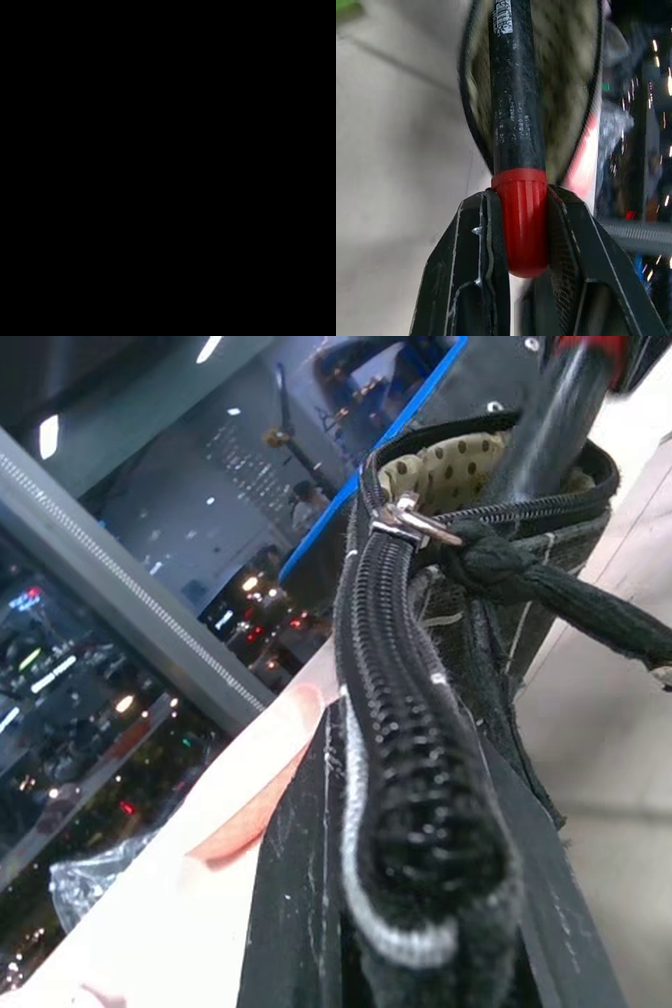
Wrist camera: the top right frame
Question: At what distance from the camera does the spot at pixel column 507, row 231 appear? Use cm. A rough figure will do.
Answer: 9

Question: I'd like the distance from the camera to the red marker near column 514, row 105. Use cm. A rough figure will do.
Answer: 10

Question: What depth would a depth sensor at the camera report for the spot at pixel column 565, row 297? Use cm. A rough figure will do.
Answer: 7

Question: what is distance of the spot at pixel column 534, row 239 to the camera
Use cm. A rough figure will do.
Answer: 8

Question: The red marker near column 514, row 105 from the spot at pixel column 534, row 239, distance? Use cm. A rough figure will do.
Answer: 5

